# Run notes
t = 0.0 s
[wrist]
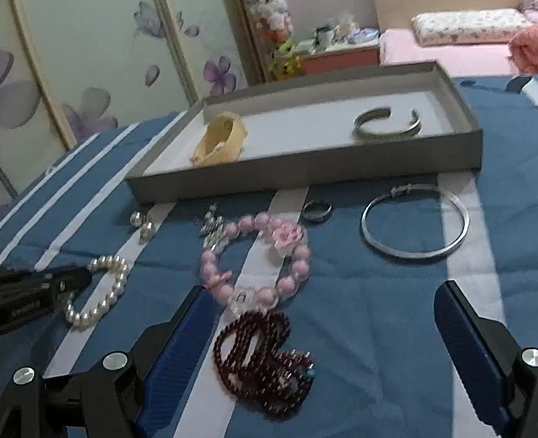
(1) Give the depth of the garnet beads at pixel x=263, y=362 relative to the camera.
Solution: 16.5 cm
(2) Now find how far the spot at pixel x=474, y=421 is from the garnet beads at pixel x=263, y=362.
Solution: 10.3 cm
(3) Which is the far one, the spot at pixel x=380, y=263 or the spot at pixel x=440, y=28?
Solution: The spot at pixel x=440, y=28
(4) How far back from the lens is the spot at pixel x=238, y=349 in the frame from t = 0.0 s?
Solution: 18.0 cm
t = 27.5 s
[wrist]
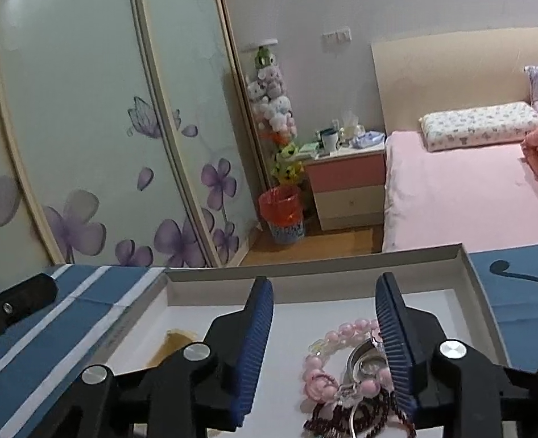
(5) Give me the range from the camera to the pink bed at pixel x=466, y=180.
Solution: 115.3 cm
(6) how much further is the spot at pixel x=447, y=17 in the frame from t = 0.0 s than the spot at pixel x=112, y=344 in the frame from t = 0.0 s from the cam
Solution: 129.1 cm
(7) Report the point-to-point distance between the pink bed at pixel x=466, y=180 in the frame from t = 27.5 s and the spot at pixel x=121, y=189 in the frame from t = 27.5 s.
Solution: 132.2 cm
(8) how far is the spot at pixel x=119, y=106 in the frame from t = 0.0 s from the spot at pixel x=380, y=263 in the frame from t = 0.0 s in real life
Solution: 131.5 cm
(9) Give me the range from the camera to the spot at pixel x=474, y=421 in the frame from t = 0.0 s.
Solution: 11.0 cm
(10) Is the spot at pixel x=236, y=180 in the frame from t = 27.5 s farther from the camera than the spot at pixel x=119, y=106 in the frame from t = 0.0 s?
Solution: Yes
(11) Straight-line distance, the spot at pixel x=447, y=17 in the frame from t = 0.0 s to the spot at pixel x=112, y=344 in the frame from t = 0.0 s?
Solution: 204.5 cm
